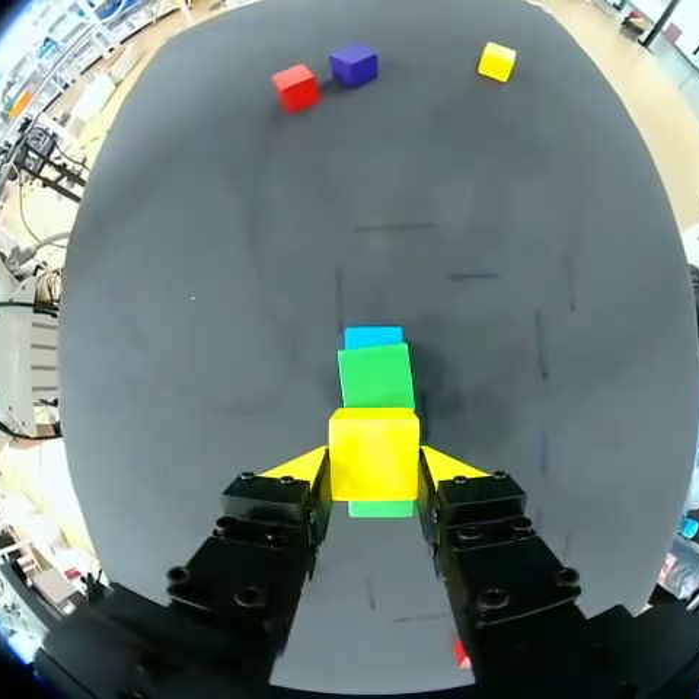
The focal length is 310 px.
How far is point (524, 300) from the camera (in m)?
0.19
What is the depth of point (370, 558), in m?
0.18
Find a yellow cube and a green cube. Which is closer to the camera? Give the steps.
Yellow cube: at (372, 452), depth ≈ 9.9 cm
Green cube: at (374, 377), depth ≈ 12.9 cm
Depths: 9.9 < 12.9
Closer: yellow cube
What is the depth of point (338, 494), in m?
0.10
